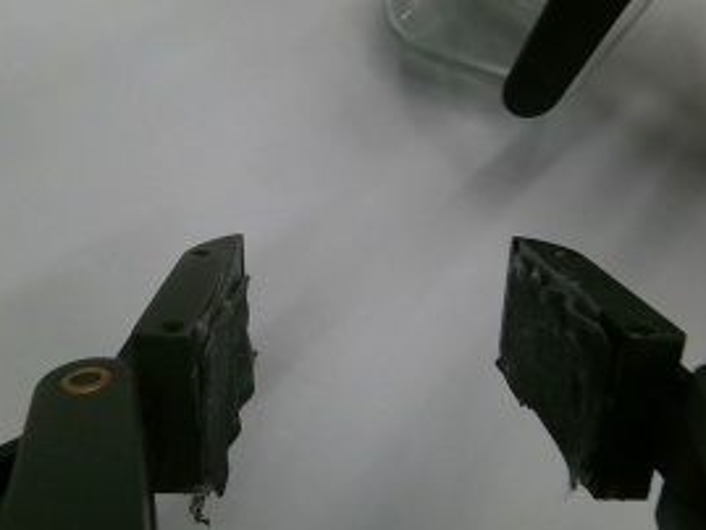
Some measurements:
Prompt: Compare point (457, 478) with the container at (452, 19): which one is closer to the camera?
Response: Between the container at (452, 19) and point (457, 478), the nearer to the camera turns out to be point (457, 478).

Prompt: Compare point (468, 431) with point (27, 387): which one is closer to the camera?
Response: Between point (27, 387) and point (468, 431), the nearer to the camera turns out to be point (27, 387).

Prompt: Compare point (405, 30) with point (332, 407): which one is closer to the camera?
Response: Between point (332, 407) and point (405, 30), the nearer to the camera turns out to be point (332, 407).

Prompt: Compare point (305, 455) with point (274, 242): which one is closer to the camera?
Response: Between point (274, 242) and point (305, 455), the nearer to the camera turns out to be point (305, 455).

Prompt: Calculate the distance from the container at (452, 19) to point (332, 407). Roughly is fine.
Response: The actual distance between the container at (452, 19) and point (332, 407) is close to 153 millimeters.

